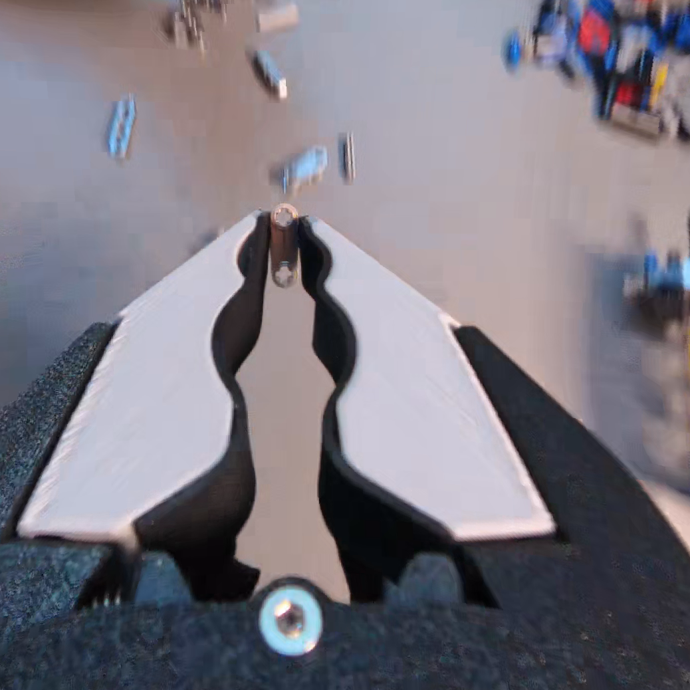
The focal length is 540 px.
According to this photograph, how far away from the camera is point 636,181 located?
0.27m

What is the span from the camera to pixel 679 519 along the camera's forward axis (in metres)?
0.21

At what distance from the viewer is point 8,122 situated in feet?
0.75

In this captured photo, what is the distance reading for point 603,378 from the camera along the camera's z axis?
22.8 cm

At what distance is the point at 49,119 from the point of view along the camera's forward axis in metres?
0.23

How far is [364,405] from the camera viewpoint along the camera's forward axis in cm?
8.3

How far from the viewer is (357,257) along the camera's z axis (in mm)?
116

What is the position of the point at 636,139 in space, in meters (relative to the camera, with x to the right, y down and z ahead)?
(0.144, -0.106, 0.274)

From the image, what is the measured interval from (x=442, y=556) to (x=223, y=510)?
2.8 centimetres

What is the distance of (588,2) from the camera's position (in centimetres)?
30.0

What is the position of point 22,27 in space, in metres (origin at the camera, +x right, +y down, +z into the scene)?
(-0.171, -0.169, 0.248)

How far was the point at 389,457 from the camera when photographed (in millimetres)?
76

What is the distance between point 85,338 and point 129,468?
0.101 ft

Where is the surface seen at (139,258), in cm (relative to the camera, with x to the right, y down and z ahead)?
(-8.8, -3.7, 21.7)
